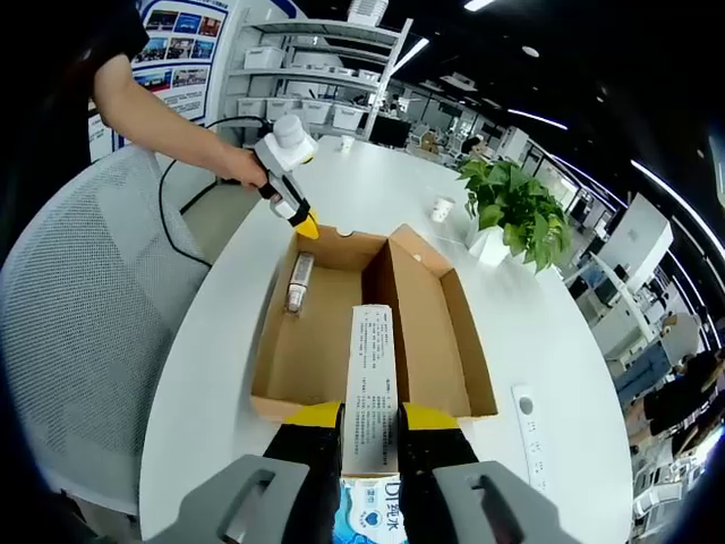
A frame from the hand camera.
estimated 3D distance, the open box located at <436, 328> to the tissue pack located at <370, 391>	25.2 centimeters
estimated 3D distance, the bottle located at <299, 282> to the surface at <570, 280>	385.4 centimeters
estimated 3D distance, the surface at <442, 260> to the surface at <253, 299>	34.9 centimeters
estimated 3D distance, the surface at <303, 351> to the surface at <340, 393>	7.7 centimeters
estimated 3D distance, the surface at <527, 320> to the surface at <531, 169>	618.0 centimeters
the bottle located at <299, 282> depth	35.8 centimeters
